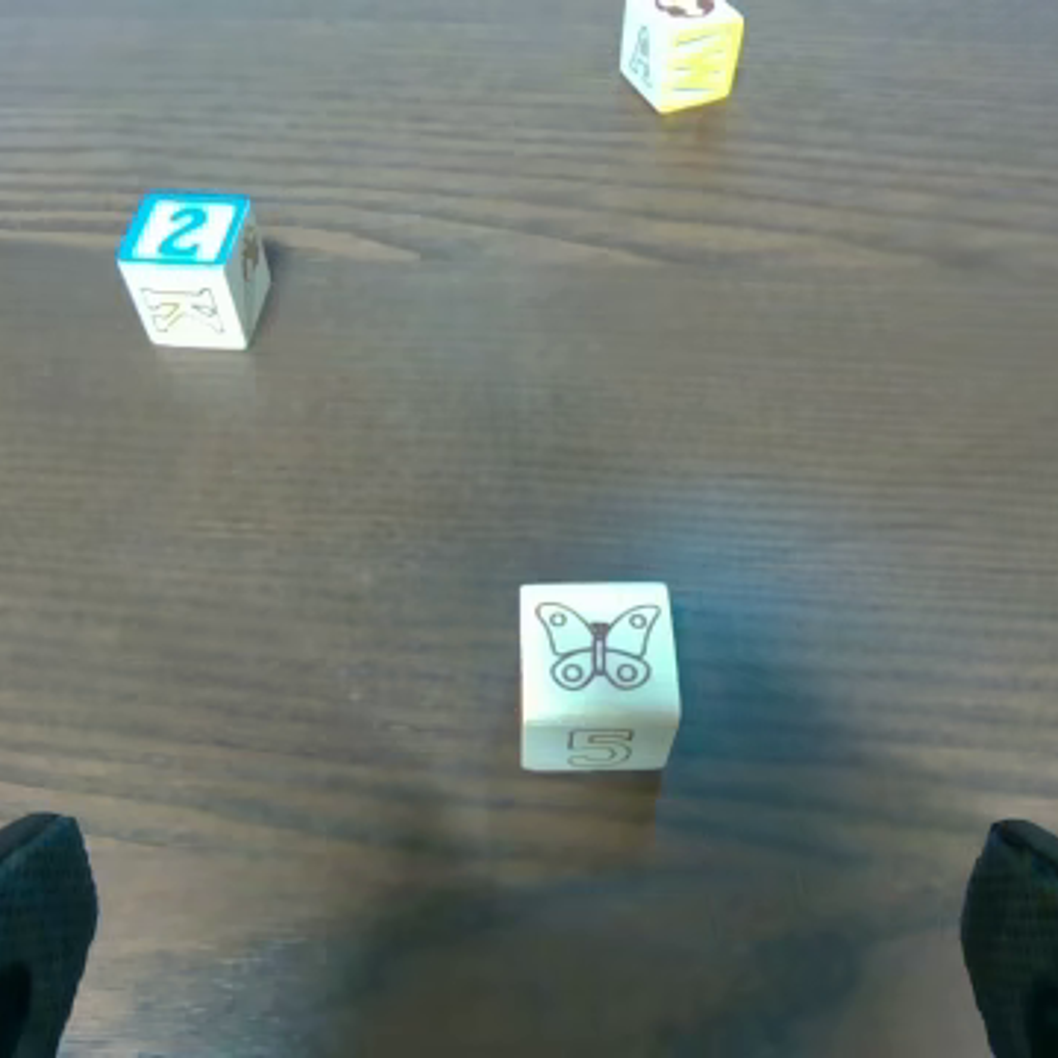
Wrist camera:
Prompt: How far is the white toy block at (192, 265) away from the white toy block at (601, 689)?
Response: 15.6 centimetres

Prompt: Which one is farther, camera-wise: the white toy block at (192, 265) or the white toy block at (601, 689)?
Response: the white toy block at (192, 265)

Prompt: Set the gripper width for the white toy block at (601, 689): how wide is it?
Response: 2.8 centimetres

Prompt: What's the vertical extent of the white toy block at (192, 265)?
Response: 3.3 centimetres

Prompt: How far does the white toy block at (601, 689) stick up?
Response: 3.4 centimetres

